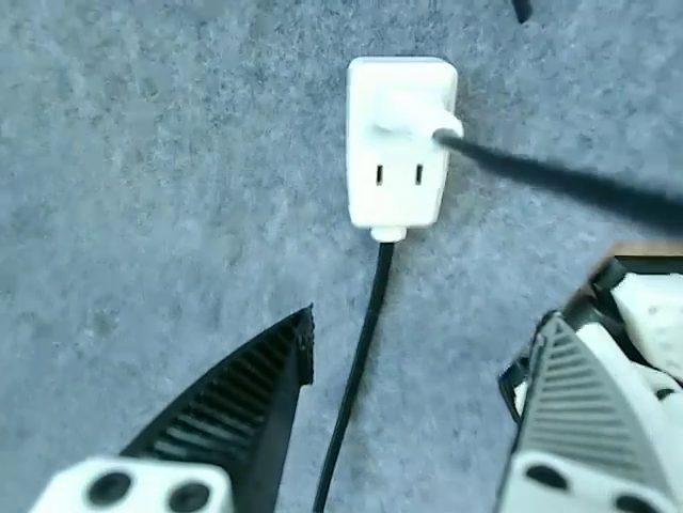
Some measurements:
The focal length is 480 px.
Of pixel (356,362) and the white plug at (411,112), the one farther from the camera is pixel (356,362).
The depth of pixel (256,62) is 6.5 inches.
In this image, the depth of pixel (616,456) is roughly 3.1 inches.
